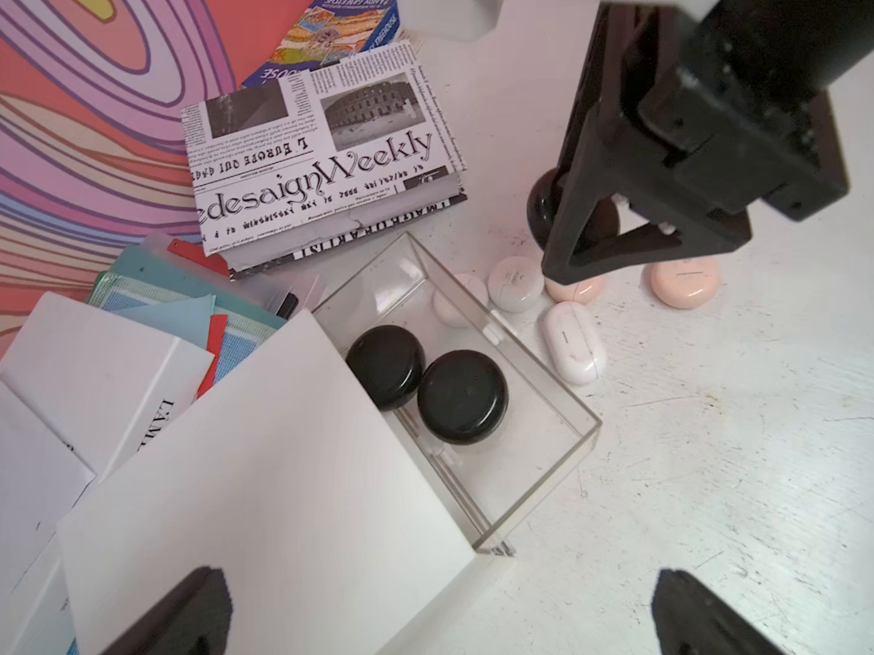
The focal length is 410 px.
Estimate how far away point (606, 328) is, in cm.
33.8
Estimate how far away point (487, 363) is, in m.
0.22
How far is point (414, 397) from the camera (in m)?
0.24
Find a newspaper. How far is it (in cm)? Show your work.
Position in the image: (316, 144)
Edges: (193, 182), (437, 106)
Size in the image = sqrt((437 - 193)**2 + (182 - 106)**2) = 256 px
Physical size ~ 24.7 cm
Depth = focal length * physical size / size in the image = 410 * 24.7 / 256 = 39.6 cm
